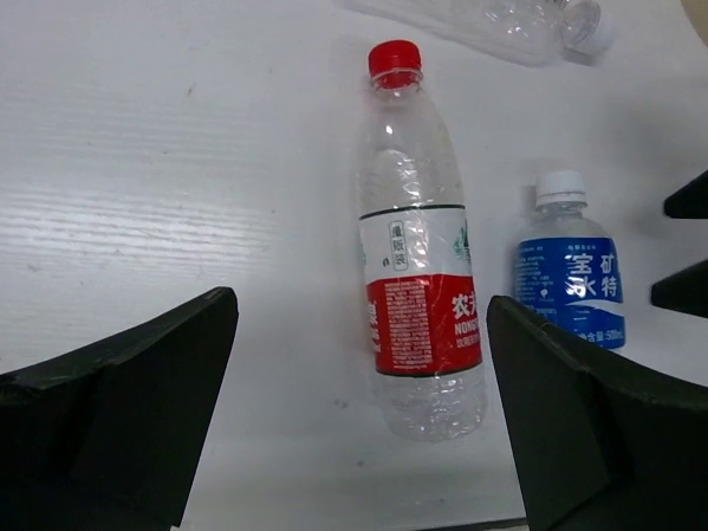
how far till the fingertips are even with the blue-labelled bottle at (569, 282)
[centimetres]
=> About 8.1 cm
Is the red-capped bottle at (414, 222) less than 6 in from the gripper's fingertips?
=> Yes
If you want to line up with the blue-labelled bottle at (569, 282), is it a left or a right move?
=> Right
